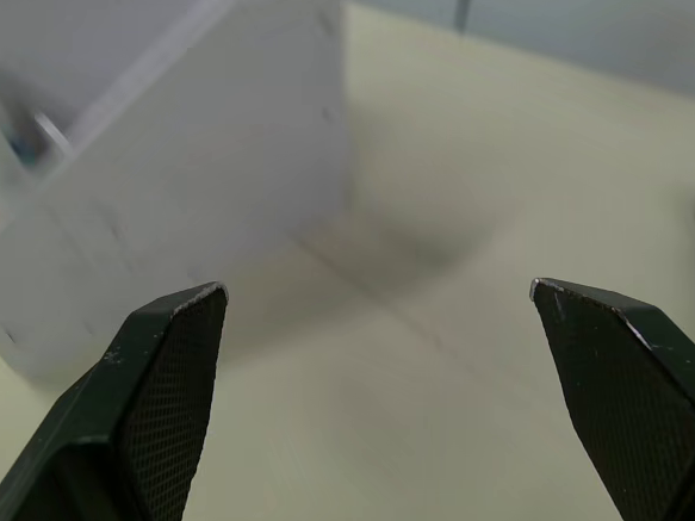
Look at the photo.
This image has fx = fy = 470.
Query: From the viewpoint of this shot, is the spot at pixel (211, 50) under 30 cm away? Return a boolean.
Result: True
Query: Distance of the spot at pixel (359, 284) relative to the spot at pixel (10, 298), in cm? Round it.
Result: 14 cm.
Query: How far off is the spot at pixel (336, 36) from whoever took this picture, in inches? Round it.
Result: 9 in.
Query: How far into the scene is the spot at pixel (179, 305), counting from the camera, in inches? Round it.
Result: 3 in.
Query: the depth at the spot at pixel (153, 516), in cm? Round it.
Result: 6 cm.
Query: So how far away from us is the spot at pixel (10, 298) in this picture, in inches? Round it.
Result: 7 in.
